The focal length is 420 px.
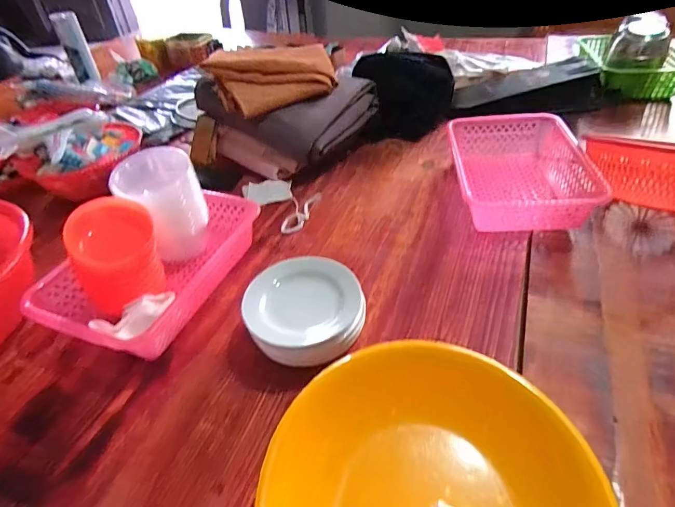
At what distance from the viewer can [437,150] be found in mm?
921

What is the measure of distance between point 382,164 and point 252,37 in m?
1.88

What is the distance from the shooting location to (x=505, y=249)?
0.67m

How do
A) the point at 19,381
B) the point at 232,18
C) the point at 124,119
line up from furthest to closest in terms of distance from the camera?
1. the point at 232,18
2. the point at 124,119
3. the point at 19,381

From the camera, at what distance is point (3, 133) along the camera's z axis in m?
0.85

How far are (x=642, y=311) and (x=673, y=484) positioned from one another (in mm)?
238

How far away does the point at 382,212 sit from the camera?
76.5 cm

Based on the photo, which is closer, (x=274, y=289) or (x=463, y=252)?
(x=274, y=289)

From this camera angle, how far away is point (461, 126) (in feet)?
2.81

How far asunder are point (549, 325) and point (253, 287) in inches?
15.48

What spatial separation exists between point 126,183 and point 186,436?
1.233ft

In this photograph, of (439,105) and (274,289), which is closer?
(274,289)

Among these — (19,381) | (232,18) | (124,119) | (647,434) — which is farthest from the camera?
(232,18)

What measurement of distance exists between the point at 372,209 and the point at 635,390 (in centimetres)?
47.0

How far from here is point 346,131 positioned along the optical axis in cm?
86.4

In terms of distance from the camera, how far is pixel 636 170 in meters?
0.62

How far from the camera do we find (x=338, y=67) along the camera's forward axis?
127.5cm

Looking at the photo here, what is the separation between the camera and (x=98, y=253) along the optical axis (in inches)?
21.45

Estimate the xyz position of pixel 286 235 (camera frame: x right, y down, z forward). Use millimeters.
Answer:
(-89, -32, 735)

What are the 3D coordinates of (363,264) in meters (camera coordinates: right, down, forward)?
(0.041, 0.018, 0.667)

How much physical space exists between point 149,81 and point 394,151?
100.3 cm

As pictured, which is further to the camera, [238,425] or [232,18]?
[232,18]

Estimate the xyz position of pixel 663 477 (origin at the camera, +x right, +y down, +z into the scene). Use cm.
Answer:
(31.9, 21.9, 41.1)
